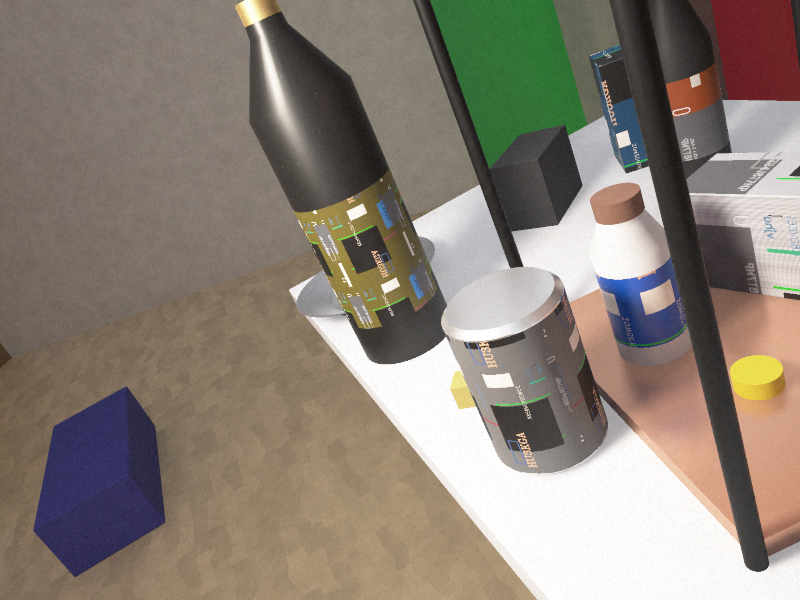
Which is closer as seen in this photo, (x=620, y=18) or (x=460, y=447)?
(x=620, y=18)

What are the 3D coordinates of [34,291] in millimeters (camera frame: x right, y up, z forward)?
(-2123, 49, 3865)

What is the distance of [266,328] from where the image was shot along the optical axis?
2.94m

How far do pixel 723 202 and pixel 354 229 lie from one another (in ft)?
0.87

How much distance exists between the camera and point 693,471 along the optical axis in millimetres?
351

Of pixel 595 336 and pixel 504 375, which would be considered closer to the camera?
pixel 504 375

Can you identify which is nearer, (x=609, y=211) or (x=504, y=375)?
(x=504, y=375)

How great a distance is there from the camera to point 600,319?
0.50 metres

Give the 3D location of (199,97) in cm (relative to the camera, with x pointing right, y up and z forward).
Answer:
(-98.3, 99.3, 326.1)

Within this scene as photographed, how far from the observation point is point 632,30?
0.20 m

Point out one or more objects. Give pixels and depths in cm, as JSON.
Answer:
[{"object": "box", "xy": [537, 178], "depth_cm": 68.1}, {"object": "can", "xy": [527, 369], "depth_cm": 36.5}]

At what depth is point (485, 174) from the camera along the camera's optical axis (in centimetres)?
47.9

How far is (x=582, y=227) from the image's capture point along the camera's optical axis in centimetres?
67.4

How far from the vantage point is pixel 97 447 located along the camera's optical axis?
211.3 centimetres

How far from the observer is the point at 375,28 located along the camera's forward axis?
3.05 meters

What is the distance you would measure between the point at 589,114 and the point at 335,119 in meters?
2.94

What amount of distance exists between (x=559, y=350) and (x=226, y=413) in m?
2.20

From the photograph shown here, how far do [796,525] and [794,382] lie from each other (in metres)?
0.10
